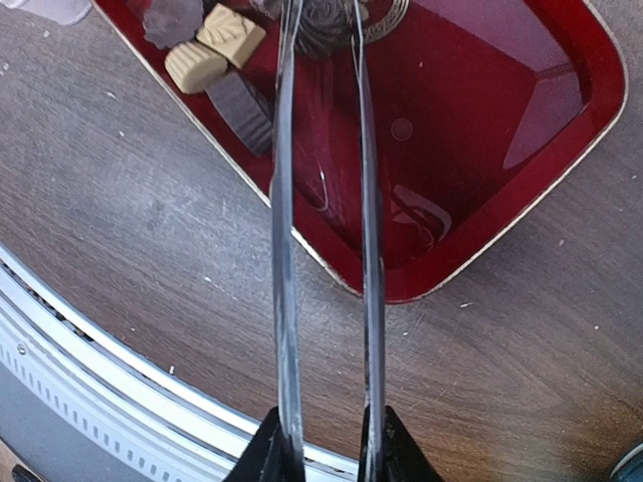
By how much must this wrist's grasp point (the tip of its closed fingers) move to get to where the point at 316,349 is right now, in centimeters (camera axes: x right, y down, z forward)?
(-0.6, 0.1, 7.3)

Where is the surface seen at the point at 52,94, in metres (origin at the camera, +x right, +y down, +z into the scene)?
(-0.167, -0.087, 0.148)

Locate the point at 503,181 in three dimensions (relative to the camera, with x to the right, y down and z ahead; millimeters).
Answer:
(79, -25, 136)

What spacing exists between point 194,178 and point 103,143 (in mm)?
62

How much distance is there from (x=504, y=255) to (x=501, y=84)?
7.8 cm

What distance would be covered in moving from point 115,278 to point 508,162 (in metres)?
0.21

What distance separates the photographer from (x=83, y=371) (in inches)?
7.46

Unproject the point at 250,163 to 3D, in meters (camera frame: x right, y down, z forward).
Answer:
(-0.030, -0.030, 0.131)

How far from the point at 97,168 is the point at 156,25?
3.32 inches

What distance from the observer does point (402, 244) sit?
147 millimetres

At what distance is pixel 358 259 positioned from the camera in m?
0.15

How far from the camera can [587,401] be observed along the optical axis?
0.16 m

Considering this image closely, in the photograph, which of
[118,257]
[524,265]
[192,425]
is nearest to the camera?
[524,265]

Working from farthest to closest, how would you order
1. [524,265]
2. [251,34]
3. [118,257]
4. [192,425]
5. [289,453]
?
[192,425] → [118,257] → [524,265] → [251,34] → [289,453]

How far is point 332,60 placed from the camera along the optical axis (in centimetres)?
12.9

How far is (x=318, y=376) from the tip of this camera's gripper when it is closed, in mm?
78

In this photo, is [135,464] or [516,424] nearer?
[516,424]

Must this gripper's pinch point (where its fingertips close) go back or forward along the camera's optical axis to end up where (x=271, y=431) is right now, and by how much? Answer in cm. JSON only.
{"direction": "back", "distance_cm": 1.7}

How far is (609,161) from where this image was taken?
0.13 m

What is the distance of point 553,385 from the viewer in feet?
0.52

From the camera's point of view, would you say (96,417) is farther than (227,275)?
Yes

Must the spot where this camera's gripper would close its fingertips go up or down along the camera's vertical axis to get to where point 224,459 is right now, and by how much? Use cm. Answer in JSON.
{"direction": "down", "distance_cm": 9.6}

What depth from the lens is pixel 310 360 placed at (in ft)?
0.55

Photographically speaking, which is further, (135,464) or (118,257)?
(135,464)

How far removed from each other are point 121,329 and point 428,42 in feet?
0.74

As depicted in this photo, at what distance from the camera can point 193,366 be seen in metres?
0.18

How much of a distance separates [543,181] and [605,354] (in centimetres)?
12.7
